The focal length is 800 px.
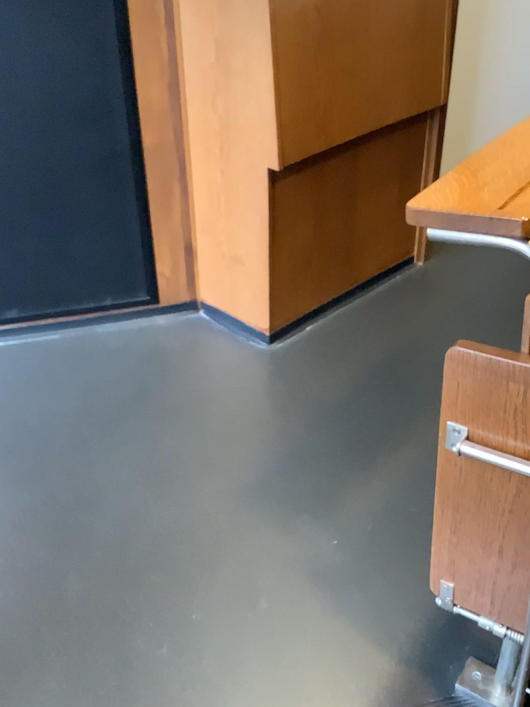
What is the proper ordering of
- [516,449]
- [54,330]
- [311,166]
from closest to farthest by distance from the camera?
[516,449] < [311,166] < [54,330]

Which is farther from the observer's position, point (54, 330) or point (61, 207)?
point (54, 330)

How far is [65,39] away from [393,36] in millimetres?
775

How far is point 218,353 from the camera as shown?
6.68ft

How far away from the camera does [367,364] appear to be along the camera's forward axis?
6.52 ft

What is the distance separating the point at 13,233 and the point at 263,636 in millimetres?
1169

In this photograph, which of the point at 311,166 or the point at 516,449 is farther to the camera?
the point at 311,166

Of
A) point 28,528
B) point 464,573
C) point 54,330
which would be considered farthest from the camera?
point 54,330

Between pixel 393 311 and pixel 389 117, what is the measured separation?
520 millimetres

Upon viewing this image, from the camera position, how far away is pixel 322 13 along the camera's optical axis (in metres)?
1.73

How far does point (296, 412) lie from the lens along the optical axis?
182 centimetres

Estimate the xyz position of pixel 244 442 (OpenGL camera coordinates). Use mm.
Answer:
(-45, -193, -1737)

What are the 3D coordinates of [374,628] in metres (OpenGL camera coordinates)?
(0.18, -0.45, -1.32)

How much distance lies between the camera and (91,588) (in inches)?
55.3

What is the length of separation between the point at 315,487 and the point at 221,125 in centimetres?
85

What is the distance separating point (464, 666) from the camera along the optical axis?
4.11 feet

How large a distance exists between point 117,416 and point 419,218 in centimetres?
108

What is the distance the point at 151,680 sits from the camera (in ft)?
4.09

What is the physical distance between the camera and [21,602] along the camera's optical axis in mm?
1377

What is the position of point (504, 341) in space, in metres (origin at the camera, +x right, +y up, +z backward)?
(0.61, 0.03, -2.04)

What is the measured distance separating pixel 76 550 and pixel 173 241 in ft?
2.98

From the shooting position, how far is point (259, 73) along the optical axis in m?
1.71
